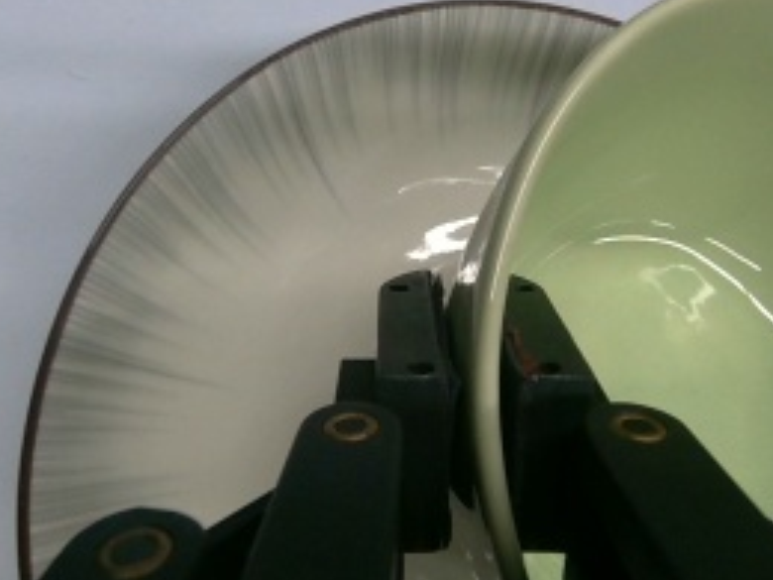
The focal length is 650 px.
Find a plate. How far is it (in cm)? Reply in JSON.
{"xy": [310, 191], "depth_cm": 13.6}
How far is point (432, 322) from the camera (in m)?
0.090
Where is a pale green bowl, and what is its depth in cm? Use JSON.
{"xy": [753, 212], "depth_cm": 13.9}
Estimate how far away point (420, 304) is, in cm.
9.5
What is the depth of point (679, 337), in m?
0.152
